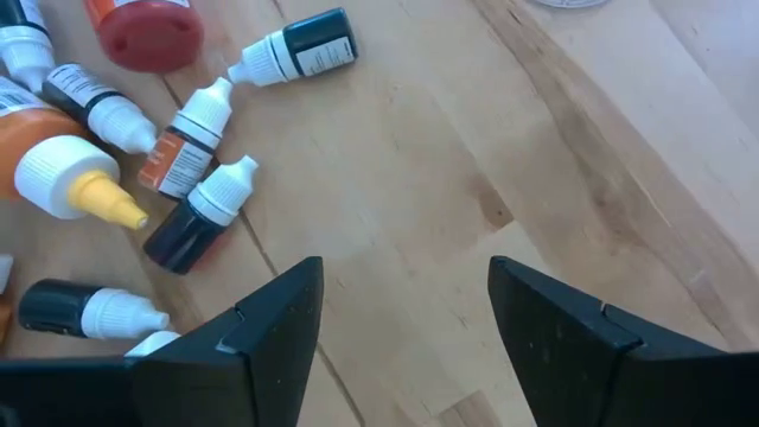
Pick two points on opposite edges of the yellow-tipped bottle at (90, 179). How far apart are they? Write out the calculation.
True size ≈ 2.6 cm
Endpoints: (65, 218), (107, 155)
Apparent size = √((107 − 65)² + (218 − 155)²) = 76 px
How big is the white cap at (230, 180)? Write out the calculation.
True size ≈ 2.6 cm
Endpoints: (205, 215), (249, 156)
Apparent size = √((249 − 205)² + (215 − 156)²) = 74 px
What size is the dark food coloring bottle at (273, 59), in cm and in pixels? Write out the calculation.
True size ≈ 4.9 cm
Endpoints: (229, 75), (351, 32)
Apparent size = √((351 − 229)² + (75 − 32)²) = 129 px
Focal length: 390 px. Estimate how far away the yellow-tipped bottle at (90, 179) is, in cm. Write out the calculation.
Distance = focal length × true size / apparent size = 390 × 2.6 / 76 = 13.3 cm
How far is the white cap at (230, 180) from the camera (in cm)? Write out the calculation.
Distance = focal length × true size / apparent size = 390 × 2.6 / 74 = 13.7 cm
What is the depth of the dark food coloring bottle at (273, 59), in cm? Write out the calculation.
Distance = focal length × true size / apparent size = 390 × 4.9 / 129 = 14.8 cm
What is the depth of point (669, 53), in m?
0.14
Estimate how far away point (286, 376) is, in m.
0.07
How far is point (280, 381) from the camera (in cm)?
7.2
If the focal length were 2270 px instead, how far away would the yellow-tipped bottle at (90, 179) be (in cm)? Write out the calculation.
Distance = focal length × true size / apparent size = 2270 × 2.6 / 76 = 77.7 cm
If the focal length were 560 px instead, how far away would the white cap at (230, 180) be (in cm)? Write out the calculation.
Distance = focal length × true size / apparent size = 560 × 2.6 / 74 = 19.7 cm
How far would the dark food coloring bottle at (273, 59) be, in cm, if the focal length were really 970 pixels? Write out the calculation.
Distance = focal length × true size / apparent size = 970 × 4.9 / 129 = 36.8 cm
